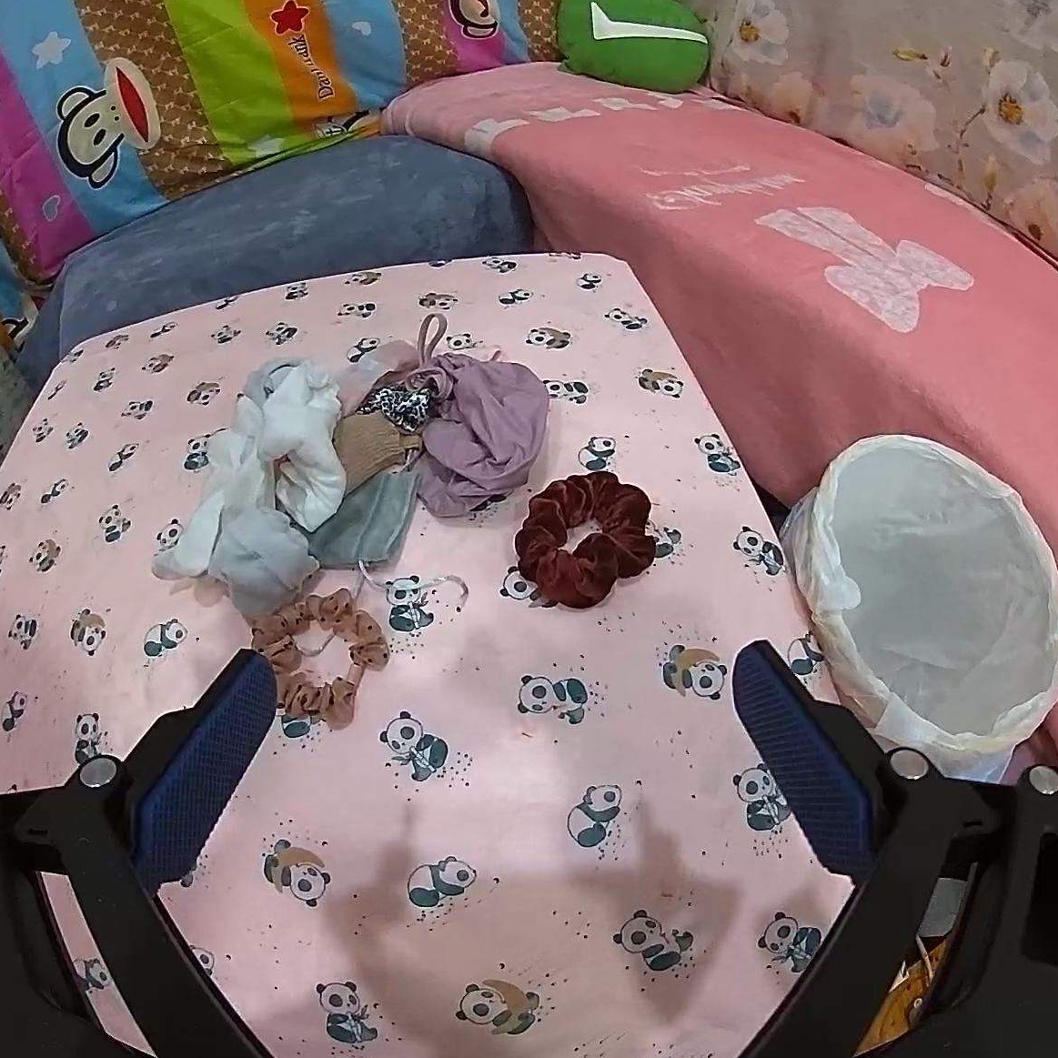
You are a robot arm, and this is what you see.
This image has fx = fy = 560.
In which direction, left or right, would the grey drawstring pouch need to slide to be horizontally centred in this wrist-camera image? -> Right.
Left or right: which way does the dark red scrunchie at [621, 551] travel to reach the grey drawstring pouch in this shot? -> Left.
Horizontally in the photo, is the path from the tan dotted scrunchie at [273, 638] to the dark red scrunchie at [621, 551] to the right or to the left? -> Right.
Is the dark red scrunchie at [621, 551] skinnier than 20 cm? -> Yes.
